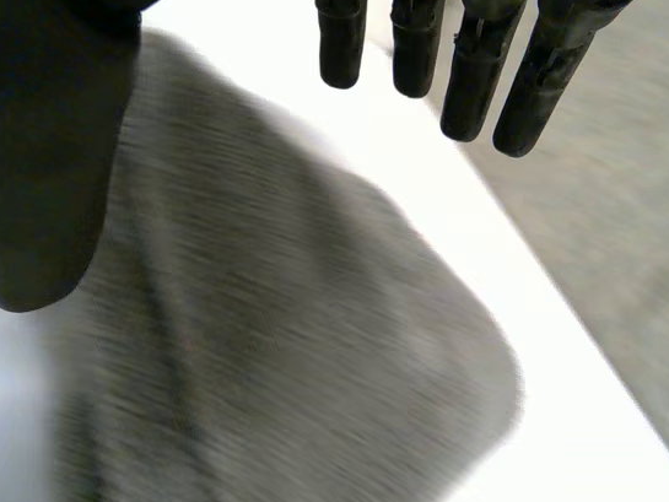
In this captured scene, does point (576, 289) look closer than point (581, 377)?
No

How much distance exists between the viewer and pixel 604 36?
0.681 meters

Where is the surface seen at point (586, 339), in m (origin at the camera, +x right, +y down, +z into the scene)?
(0.331, 0.116, 0.640)

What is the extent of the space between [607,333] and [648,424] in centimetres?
11.7

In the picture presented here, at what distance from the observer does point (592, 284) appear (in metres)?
0.663

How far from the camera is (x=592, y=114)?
684 millimetres

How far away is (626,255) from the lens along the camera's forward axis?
25.18 inches

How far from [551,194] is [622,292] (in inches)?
6.58

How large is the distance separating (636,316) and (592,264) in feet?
0.277

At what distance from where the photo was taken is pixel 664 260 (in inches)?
24.07

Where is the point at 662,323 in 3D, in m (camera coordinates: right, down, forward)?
(0.408, 0.090, 0.606)

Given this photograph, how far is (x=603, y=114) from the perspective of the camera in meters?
0.674

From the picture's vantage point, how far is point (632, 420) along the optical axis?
1.885 ft

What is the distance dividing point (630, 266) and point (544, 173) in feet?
0.581

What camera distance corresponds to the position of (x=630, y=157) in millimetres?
647

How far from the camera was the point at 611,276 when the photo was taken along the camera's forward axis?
64.8 centimetres

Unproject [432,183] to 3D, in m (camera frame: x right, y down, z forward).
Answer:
(0.130, -0.089, 0.643)

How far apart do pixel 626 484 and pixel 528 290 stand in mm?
231
